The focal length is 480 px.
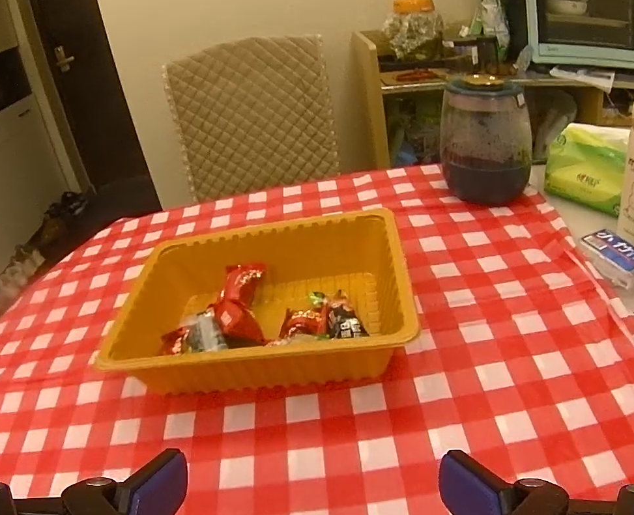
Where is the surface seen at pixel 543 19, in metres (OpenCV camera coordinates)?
(0.571, -0.639, 1.053)

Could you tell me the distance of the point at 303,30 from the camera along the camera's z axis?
1350 millimetres

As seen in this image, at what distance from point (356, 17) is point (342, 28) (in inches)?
2.12

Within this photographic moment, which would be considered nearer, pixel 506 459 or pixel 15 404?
pixel 506 459

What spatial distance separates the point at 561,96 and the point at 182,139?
41.28 inches

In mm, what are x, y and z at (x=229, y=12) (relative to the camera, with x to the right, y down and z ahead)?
(-256, -748, 1318)

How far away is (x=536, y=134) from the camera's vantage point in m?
1.377

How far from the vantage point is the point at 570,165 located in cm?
61.0

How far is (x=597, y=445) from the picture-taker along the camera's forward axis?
1.004ft

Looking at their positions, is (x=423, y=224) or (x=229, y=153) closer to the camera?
(x=423, y=224)

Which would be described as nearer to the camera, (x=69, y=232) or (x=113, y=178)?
(x=69, y=232)

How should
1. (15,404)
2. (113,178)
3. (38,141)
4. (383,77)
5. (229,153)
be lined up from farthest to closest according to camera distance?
(113,178) → (38,141) → (229,153) → (383,77) → (15,404)

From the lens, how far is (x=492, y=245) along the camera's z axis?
549mm

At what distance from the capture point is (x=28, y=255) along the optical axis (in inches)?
95.17

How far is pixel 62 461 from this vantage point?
37.3 cm

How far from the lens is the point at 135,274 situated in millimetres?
624

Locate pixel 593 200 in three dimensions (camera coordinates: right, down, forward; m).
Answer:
(0.375, -0.092, 0.589)

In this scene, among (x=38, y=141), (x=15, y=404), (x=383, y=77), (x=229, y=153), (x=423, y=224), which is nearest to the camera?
(x=15, y=404)

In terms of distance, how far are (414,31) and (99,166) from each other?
2.706 meters

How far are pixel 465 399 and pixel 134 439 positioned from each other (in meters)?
0.288

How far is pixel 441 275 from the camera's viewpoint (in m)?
0.512

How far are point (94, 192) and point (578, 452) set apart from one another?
3.503 metres

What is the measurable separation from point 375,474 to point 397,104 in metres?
1.305
